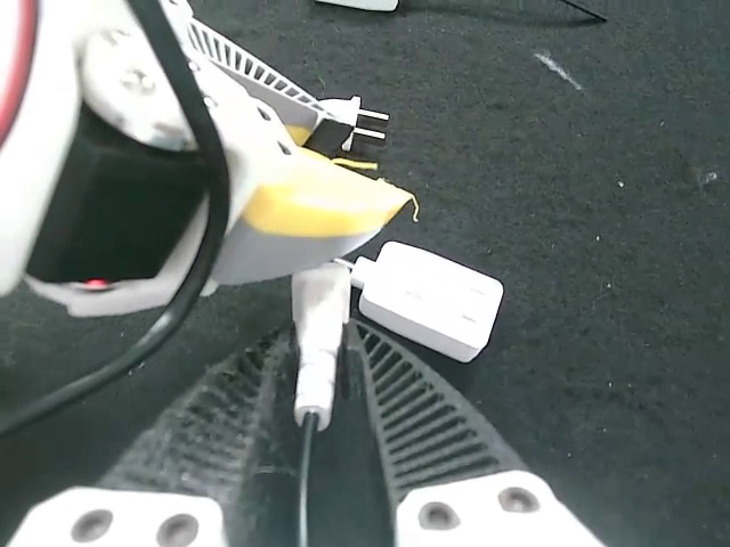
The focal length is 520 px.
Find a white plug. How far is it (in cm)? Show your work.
Location: (441, 304)
Edges: (352, 268), (492, 326)
Size in the image = √((492 - 352)² + (326 - 268)²) = 152 px
Actual size ≈ 5.7 cm
Distance from the camera = focal length × actual size / size in the image = 520 × 5.7 / 152 = 19.5 cm
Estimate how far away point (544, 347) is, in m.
0.211
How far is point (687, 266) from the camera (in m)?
0.241
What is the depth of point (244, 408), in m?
0.098
